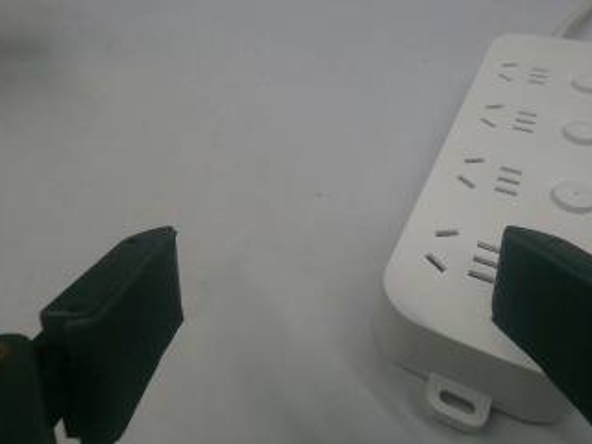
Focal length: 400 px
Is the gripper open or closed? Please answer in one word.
Open
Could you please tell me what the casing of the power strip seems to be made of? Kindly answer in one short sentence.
It seems to be made of plastic.
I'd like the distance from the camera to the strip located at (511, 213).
about 14.2cm
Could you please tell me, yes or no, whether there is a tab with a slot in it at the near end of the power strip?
Yes, there is.
